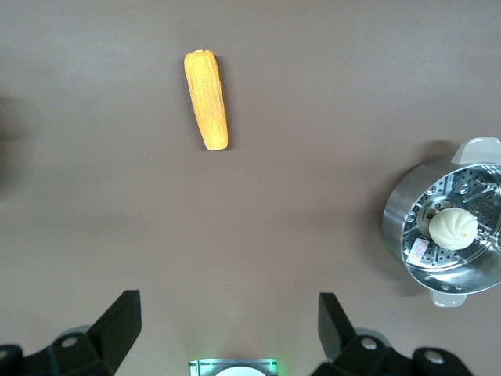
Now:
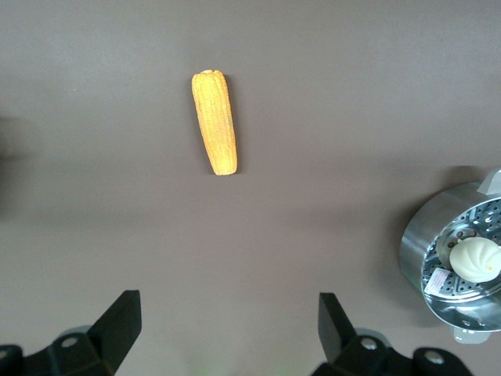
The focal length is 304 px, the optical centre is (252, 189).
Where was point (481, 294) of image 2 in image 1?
[458, 263]
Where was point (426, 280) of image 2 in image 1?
[407, 250]
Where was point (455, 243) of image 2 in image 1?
[434, 214]
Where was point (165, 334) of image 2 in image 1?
[162, 309]
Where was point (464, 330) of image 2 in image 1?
[442, 294]
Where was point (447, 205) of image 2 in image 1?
[424, 176]
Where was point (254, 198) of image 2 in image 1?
[245, 174]
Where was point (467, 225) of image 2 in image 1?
[445, 198]
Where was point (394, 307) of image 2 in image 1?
[378, 277]
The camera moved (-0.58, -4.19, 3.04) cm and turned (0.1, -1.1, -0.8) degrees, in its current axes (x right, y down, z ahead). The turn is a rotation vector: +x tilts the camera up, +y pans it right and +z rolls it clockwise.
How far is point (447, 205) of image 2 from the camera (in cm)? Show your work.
Same point in image 1: (424, 176)
Lens distortion: small
Corrected for the turn = (424, 176) rotated by (-0.1, 1.1, 0.8) degrees = (432, 179)
Parallax in y = 179 − 205 = -26 px
Pixels from centre = 179 − 189 = -10 px
Depth = (focal length × move down − pixels from centre × move ahead) ÷ parallax = (304 × (-4.19) − (-10) × 3.04) ÷ (-26) = (-1273.76 − (-30.4)) ÷ (-26) = -1243.36 ÷ (-26) = 47.8 cm
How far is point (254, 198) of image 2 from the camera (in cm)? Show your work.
Same point in image 1: (245, 174)
Lens distortion: small
Corrected for the turn = (245, 174) rotated by (-0.1, 1.1, 0.8) degrees = (251, 174)
Parallax in y = 174 − 198 = -24 px
Pixels from centre = 174 − 189 = -15 px
Depth = (focal length × move down − pixels from centre × move ahead) ÷ parallax = (304 × (-4.19) − (-15) × 3.04) ÷ (-24) = (-1273.76 − (-45.6)) ÷ (-24) = -1228.16 ÷ (-24) = 51.2 cm
